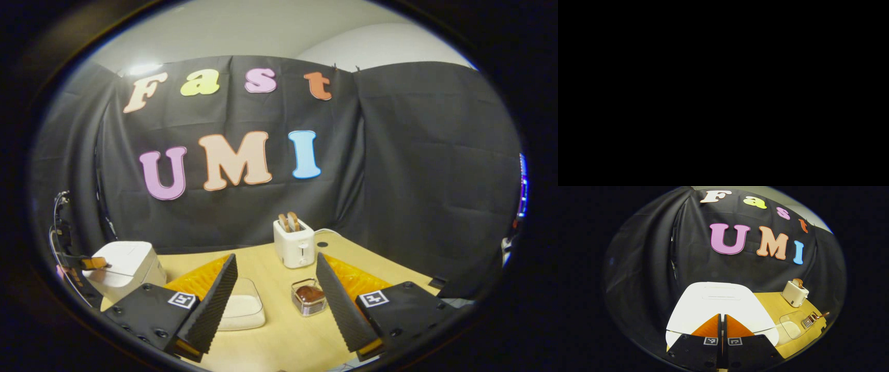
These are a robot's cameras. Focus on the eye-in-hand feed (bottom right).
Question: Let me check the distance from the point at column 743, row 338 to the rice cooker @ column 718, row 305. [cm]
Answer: 13.5 centimeters.

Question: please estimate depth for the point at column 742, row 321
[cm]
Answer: 15.0 centimeters.

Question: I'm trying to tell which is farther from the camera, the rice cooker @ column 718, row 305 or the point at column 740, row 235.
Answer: The point at column 740, row 235.

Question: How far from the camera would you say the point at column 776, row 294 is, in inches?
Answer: 24.3 inches.

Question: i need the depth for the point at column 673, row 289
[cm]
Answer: 57.7 centimeters.

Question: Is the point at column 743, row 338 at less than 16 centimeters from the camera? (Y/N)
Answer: Y.

